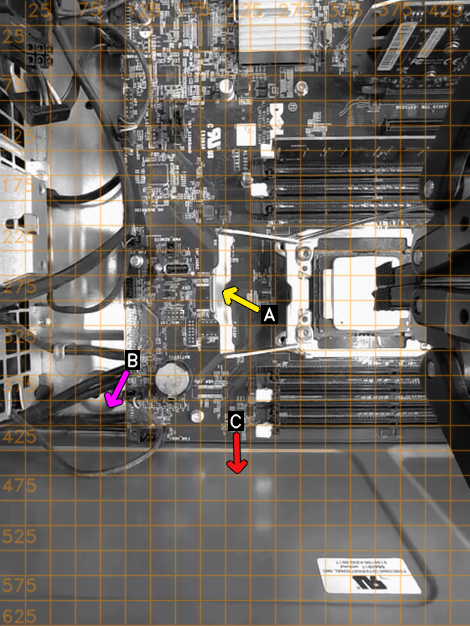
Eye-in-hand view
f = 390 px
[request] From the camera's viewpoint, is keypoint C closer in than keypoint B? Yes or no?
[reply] yes
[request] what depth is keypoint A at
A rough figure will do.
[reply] 231 mm
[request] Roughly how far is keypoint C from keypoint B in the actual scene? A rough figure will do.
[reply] 100 mm
